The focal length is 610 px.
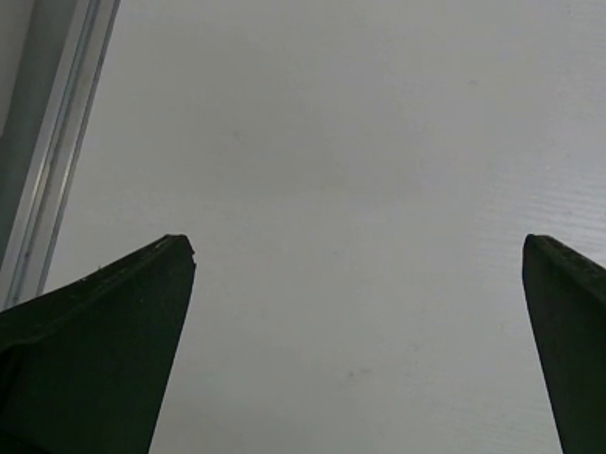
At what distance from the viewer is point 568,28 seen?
36.8 cm

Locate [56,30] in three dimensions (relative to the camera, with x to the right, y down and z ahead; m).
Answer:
(-0.193, -0.156, 0.492)

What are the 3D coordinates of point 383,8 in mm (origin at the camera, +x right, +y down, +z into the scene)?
(54, -146, 393)

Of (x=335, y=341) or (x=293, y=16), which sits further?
(x=293, y=16)

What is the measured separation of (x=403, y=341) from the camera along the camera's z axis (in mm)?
356

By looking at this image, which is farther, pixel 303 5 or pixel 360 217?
pixel 303 5

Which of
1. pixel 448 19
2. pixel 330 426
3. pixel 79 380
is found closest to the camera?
pixel 79 380

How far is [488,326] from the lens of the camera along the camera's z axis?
349 millimetres

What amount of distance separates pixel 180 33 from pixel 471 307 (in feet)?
0.867

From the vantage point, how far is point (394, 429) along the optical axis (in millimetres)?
350

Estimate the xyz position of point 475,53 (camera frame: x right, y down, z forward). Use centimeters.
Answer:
(11.1, -11.2, 37.7)

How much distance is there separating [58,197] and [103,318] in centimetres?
35.2

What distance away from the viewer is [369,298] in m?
0.364

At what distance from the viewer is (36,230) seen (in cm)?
44.9

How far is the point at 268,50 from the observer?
403mm

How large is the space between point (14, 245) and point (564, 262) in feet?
1.396

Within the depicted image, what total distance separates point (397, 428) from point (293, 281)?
0.104m

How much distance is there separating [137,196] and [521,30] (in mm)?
271

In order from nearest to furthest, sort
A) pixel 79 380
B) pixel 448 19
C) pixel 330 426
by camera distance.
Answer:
pixel 79 380, pixel 330 426, pixel 448 19

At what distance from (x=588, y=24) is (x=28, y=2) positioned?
0.426m

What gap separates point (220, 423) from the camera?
369 millimetres

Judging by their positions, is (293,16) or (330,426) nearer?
(330,426)

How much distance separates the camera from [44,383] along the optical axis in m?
0.093
